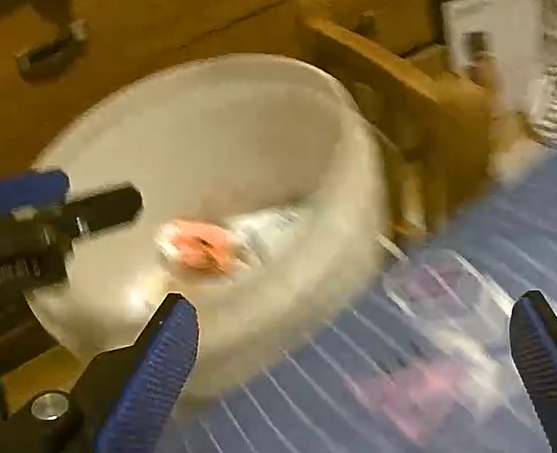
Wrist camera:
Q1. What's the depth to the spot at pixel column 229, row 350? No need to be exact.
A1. I'd estimate 24 cm.

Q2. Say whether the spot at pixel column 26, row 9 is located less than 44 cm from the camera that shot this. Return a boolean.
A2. False

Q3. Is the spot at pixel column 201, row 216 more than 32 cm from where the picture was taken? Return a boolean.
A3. True

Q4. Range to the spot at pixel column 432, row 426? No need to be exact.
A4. The depth is 19 cm.

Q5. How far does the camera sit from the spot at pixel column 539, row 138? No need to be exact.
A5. About 93 cm from the camera.

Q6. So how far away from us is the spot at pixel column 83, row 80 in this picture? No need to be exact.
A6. The spot at pixel column 83, row 80 sits about 66 cm away.

